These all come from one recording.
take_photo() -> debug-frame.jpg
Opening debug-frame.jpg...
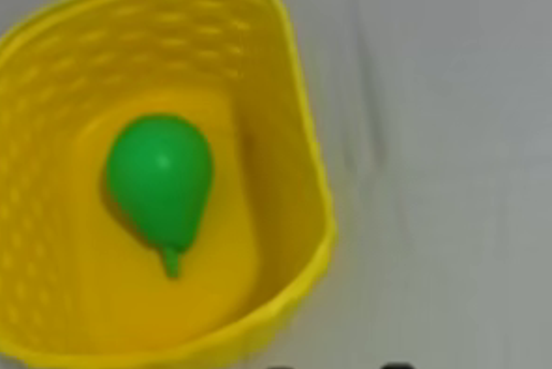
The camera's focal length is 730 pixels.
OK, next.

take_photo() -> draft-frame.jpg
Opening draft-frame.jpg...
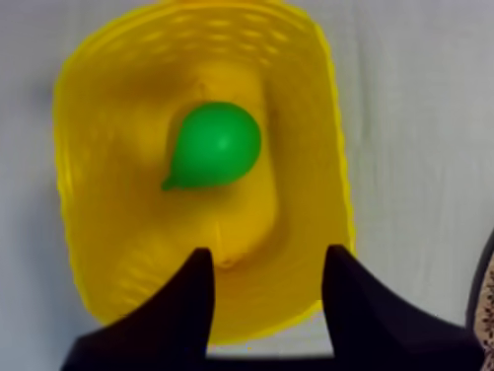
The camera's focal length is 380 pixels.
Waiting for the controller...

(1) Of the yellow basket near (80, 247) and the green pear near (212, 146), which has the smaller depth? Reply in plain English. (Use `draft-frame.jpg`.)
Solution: The yellow basket is the nearer one.
